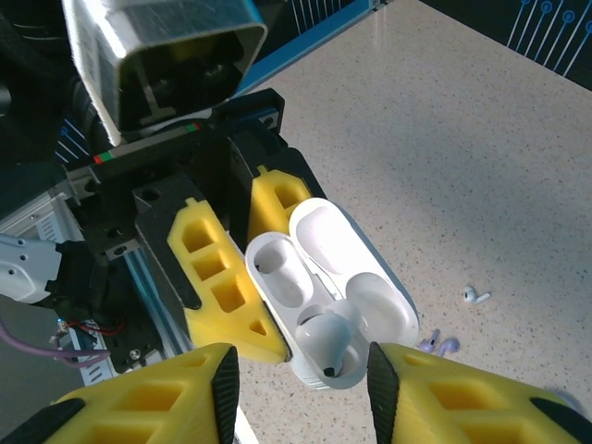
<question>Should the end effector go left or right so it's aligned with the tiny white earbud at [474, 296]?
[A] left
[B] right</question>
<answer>B</answer>
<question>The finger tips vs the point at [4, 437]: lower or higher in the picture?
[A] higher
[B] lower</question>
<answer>A</answer>
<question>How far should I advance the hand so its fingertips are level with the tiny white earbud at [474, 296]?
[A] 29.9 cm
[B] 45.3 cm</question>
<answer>A</answer>
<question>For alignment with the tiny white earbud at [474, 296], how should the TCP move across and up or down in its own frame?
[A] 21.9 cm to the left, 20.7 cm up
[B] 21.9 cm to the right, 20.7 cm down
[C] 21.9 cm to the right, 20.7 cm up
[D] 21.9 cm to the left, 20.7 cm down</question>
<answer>B</answer>
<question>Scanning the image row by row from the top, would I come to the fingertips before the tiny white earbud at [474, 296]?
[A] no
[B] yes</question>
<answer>A</answer>
